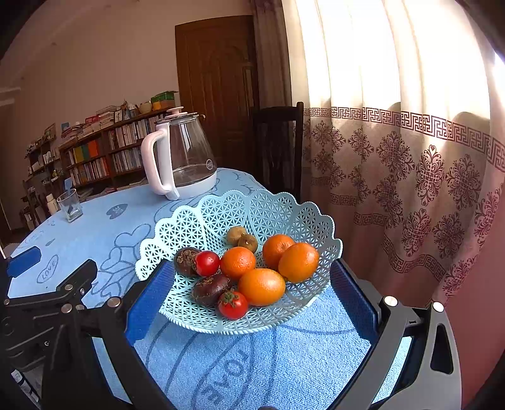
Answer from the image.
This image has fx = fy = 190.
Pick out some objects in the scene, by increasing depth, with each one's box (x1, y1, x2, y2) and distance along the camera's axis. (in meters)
- red tomato: [218, 290, 248, 320]; 0.145 m
- dark purple fruit: [192, 273, 231, 307]; 0.160 m
- orange fruit: [238, 268, 285, 306]; 0.161 m
- orange fruit: [278, 243, 319, 283]; 0.168 m
- orange fruit: [220, 247, 256, 281]; 0.188 m
- red tomato: [194, 251, 220, 277]; 0.191 m
- dark purple fruit: [174, 247, 201, 278]; 0.205 m
- orange fruit: [262, 234, 295, 270]; 0.205 m
- brown kiwi: [238, 233, 258, 253]; 0.231 m
- brown kiwi: [226, 226, 247, 247]; 0.250 m
- light blue plastic basket: [135, 190, 342, 335]; 0.279 m
- glass electric kettle: [141, 107, 217, 200]; 0.400 m
- dark wooden chair: [253, 102, 304, 203]; 1.175 m
- brown wooden door: [175, 16, 258, 173]; 1.535 m
- wooden bookshelf: [58, 106, 173, 189]; 1.776 m

